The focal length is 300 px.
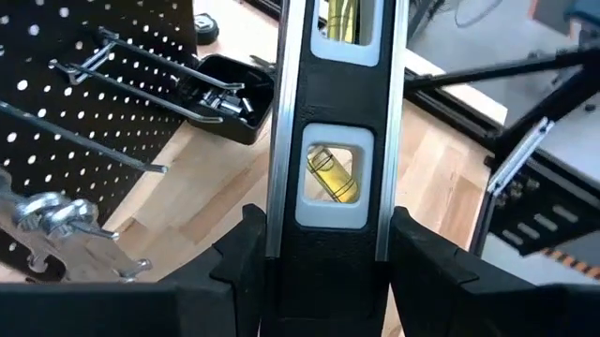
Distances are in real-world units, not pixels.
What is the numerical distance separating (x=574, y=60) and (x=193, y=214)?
589mm

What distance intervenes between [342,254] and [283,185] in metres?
0.03

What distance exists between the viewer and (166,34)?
324mm

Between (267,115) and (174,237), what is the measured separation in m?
0.19

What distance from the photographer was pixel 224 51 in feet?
1.89

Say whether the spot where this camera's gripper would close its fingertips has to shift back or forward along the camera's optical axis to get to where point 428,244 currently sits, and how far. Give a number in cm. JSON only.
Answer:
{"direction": "back", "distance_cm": 3.3}

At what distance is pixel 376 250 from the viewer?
9.5 centimetres

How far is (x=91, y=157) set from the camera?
11.31 inches

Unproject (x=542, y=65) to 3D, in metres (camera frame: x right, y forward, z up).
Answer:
(0.375, 0.469, 0.164)

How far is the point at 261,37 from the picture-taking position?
2.063 feet

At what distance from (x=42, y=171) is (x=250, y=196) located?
234 millimetres

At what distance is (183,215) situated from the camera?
387mm

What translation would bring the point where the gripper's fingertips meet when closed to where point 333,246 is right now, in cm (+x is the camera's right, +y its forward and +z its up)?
(-0.1, -1.6, -0.4)

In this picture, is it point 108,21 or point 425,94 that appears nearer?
point 108,21

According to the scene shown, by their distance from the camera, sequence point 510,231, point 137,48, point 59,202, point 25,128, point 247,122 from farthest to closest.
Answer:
point 510,231, point 247,122, point 137,48, point 25,128, point 59,202

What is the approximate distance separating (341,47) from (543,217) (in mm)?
732

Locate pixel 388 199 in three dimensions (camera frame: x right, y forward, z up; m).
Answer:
(0.027, 0.095, -0.009)

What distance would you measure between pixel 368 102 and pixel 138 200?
37.3 centimetres

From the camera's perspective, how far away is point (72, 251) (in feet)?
0.48

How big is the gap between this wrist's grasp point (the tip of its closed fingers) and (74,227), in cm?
11.6

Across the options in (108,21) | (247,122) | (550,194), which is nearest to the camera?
(108,21)

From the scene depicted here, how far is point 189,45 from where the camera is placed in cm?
38.1

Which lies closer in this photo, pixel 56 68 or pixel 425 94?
pixel 56 68

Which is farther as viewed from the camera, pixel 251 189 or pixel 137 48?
pixel 251 189

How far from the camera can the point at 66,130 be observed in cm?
22.3

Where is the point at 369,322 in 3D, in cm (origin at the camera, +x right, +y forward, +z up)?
(2.1, 9.6, -4.8)

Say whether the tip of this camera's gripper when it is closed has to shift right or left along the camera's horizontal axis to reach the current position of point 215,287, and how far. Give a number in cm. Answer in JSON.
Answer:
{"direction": "left", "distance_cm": 2.6}
